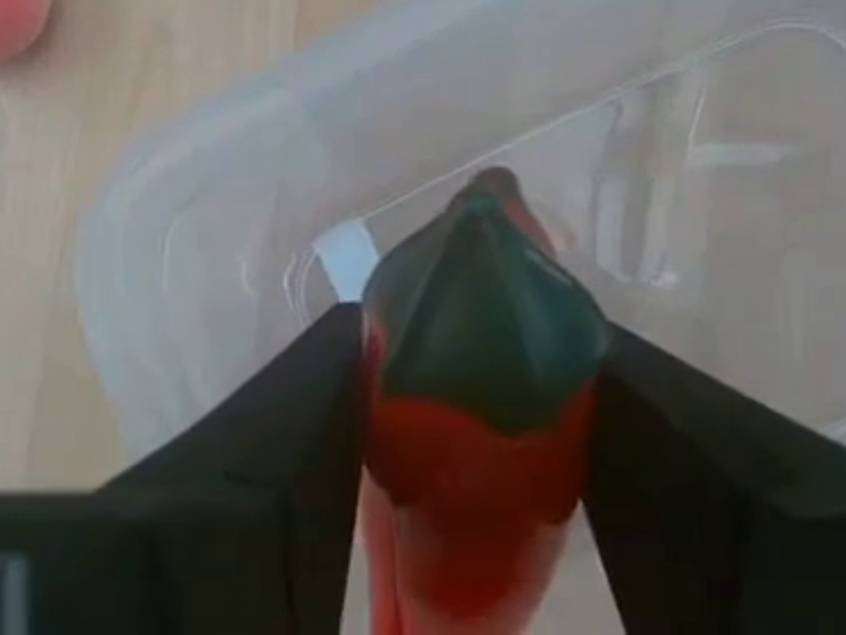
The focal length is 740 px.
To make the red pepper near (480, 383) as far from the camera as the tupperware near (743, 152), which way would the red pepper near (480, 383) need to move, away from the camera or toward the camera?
away from the camera

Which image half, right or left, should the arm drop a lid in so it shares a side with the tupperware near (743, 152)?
right

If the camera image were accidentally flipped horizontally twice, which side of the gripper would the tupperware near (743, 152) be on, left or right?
right

